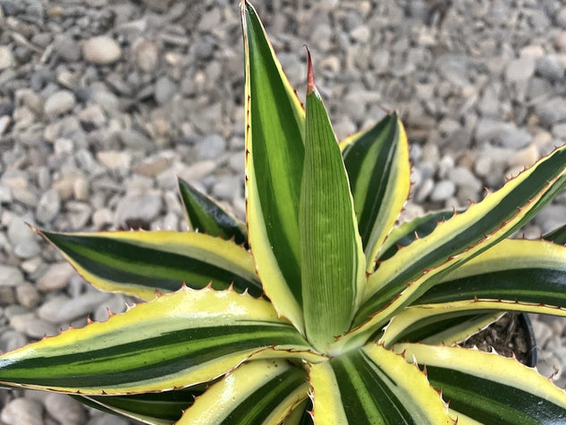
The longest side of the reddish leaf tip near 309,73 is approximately 2 centimeters.
